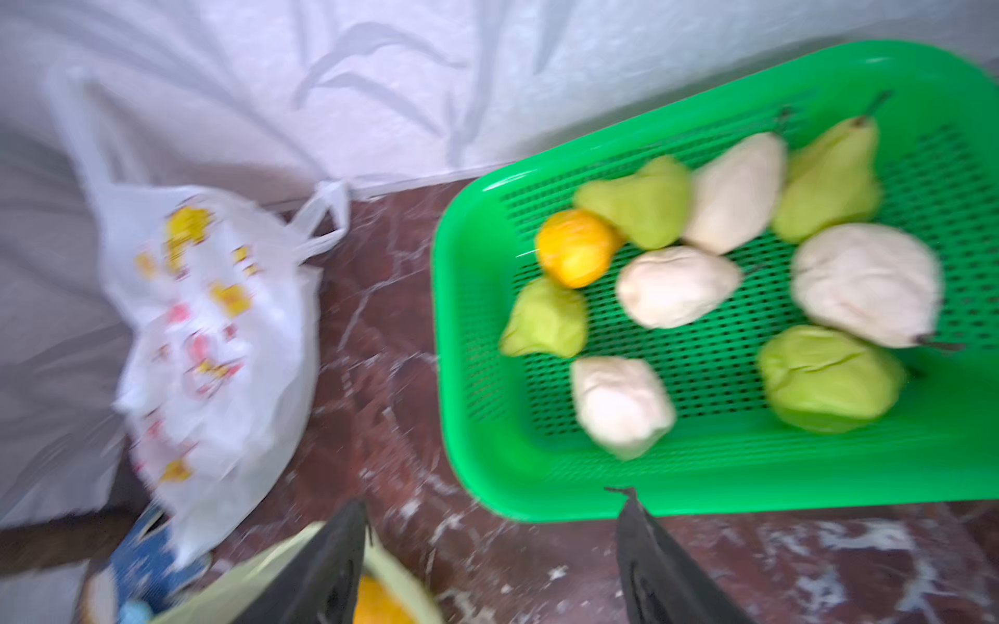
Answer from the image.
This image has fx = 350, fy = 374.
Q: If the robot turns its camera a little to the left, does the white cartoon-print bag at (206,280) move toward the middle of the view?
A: yes
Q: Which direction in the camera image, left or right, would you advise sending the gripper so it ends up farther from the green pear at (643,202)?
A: left
